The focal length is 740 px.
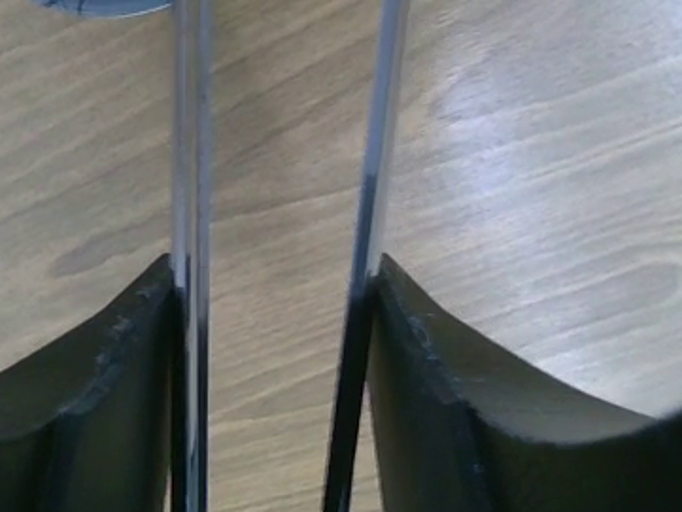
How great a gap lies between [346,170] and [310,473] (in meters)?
0.120

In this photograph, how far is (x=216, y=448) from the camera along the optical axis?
0.903ft

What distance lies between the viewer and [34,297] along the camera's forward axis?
9.81 inches

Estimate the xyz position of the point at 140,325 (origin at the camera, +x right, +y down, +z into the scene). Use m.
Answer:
(-0.028, 0.010, 0.104)

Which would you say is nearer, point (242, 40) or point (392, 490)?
point (392, 490)

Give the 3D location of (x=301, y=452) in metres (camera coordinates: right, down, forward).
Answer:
(-0.015, 0.070, 0.273)

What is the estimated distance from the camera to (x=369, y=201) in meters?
0.224

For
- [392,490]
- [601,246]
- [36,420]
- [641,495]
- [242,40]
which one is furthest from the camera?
[601,246]

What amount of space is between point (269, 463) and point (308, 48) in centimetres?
15.4

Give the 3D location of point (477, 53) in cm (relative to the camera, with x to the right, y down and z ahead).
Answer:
(3.7, -5.6, 20.2)

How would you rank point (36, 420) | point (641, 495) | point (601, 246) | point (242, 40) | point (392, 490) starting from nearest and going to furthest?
point (641, 495)
point (36, 420)
point (392, 490)
point (242, 40)
point (601, 246)

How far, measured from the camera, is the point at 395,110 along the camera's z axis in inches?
8.23

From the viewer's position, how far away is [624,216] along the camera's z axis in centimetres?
22.3

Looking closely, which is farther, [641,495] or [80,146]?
[80,146]

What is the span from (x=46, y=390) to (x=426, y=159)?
0.508 feet

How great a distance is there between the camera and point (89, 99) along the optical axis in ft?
0.703

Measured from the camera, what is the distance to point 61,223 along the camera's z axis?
235 mm

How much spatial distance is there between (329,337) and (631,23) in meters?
0.131

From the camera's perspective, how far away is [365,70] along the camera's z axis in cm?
20.6

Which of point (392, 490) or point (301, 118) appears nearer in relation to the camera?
point (392, 490)

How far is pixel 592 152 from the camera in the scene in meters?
0.214

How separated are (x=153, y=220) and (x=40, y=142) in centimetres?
4.3

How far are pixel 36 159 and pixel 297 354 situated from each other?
10.7 centimetres
